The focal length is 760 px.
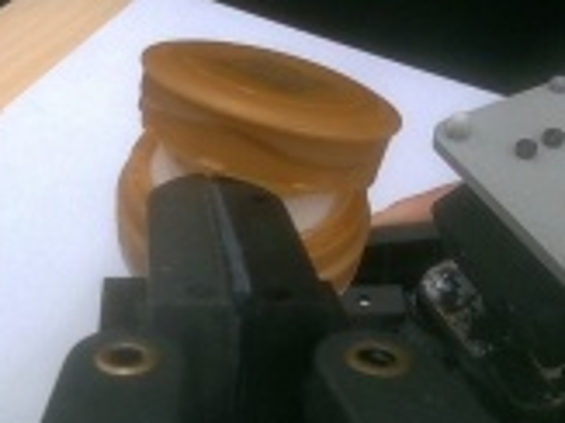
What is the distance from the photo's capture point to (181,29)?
22.09 inches

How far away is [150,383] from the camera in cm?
6.7

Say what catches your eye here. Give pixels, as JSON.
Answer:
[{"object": "cap", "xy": [268, 102]}]

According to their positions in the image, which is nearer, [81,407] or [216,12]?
[81,407]

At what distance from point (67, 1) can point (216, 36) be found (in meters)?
0.141

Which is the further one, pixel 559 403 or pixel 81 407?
pixel 559 403

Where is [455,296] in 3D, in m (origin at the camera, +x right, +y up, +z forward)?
(0.045, -0.023, 0.216)

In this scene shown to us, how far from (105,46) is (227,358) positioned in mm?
485

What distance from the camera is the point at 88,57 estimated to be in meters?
0.518

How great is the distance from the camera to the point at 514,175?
0.562 feet

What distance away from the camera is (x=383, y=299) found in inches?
8.77

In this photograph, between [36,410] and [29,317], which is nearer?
[36,410]

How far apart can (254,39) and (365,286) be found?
1.204 ft

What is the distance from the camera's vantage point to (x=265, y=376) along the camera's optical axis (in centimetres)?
8.2

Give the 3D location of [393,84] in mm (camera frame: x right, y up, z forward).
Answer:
(74, 88, 546)

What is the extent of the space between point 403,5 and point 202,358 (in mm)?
934

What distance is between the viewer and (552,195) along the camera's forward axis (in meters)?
0.168

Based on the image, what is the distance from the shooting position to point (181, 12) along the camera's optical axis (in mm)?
579
